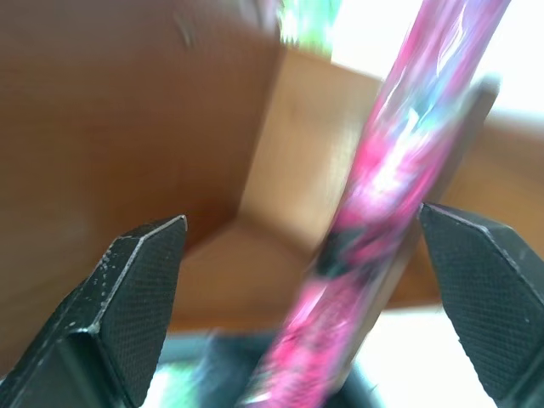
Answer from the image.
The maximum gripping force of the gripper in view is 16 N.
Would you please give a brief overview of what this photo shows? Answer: This is a blurry close-up from a gripper camera, with two dark fingers at the lower left and right. A shiny pink strip runs diagonally through the view, in front of brown, wood-like panels. Bright white areas and some green patches are visible around them.
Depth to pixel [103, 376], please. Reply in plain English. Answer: From the lens, pixel [103, 376] is about 63 millimetres away.
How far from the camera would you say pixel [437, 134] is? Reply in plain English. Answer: Measured from the camera, pixel [437, 134] is 106 millimetres away.
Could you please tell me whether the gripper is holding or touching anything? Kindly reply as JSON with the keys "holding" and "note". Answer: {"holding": null, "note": "The fingers are apart and do not appear to be gripping anything."}
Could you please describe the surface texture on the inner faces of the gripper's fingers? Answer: The dark fingers have a fine, mesh-like texture on their faces.
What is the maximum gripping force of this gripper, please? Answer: 16 N
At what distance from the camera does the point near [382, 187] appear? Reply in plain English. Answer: The point near [382, 187] lies at roughly 110 millimetres from the camera.
